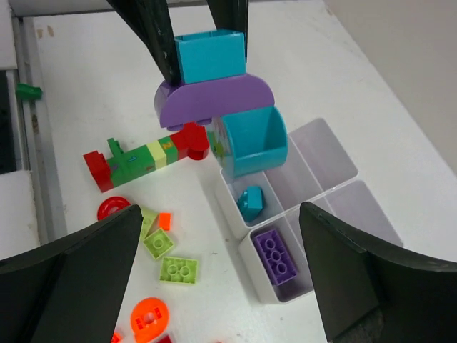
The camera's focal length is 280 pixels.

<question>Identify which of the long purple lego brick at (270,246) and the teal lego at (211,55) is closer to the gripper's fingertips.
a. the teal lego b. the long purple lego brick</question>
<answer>a</answer>
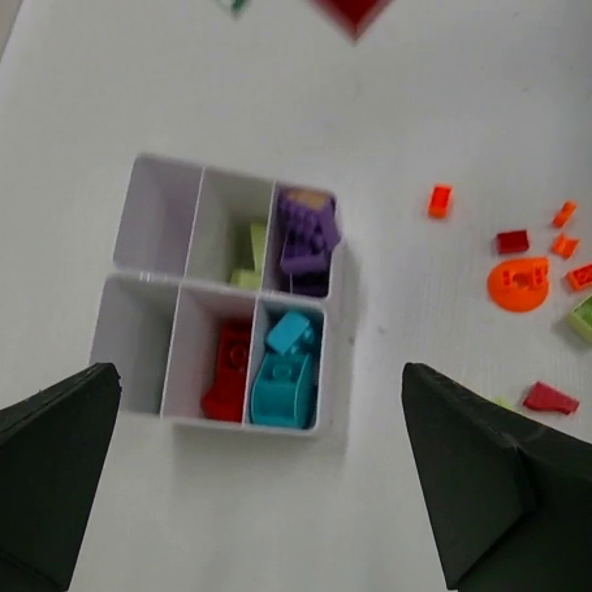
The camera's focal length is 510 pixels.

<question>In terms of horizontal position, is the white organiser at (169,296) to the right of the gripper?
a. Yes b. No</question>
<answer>b</answer>
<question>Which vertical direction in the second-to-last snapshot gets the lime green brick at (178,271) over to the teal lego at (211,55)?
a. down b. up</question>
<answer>b</answer>
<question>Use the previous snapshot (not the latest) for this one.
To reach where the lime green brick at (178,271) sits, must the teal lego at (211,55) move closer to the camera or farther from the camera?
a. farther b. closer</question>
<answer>a</answer>
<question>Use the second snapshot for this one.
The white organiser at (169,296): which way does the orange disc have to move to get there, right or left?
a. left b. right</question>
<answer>a</answer>
